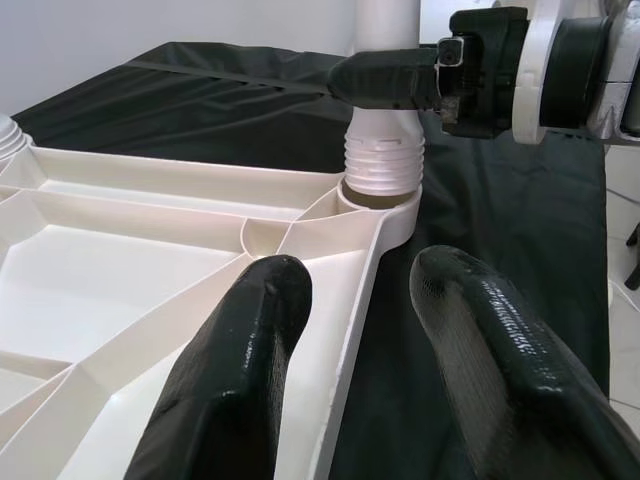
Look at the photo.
range to the spot at 405,384: 0.199 m
range the spot at 592,63 to the spot at 405,384: 0.163 m
the spot at 95,412 depth (from camera): 0.191 m
farther one between the spot at 220,350 and the spot at 592,63: the spot at 592,63
camera distance the spot at 276,211 minus the spot at 604,326: 0.084 m
depth to the spot at 263,358: 0.062 m
